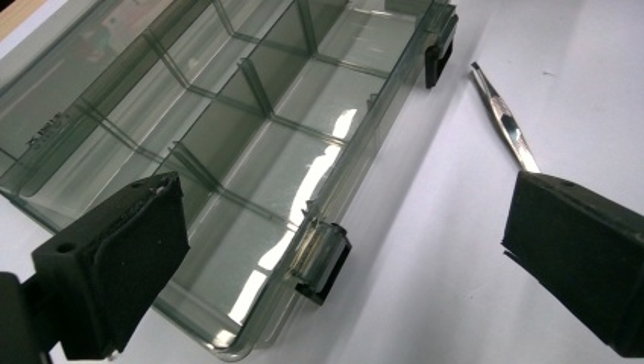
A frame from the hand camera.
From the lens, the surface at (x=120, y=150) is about 18 centimetres away.
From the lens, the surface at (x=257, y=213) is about 16 centimetres away.
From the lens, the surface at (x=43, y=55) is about 24 centimetres away.
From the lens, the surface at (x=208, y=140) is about 15 centimetres away.
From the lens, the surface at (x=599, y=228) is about 6 centimetres away.
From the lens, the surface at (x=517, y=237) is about 9 centimetres away.
